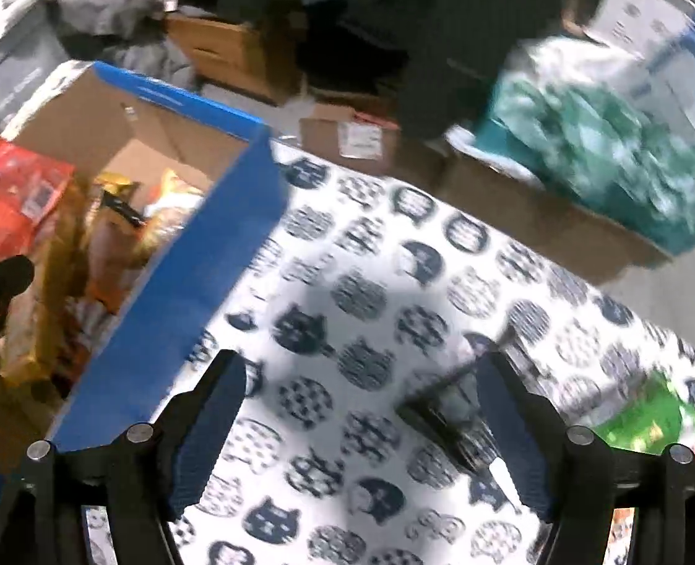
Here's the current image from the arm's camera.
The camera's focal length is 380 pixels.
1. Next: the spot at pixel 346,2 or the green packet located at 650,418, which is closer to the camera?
The green packet located at 650,418.
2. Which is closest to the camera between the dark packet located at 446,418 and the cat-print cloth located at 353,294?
The dark packet.
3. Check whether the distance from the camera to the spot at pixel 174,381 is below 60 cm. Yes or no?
Yes.
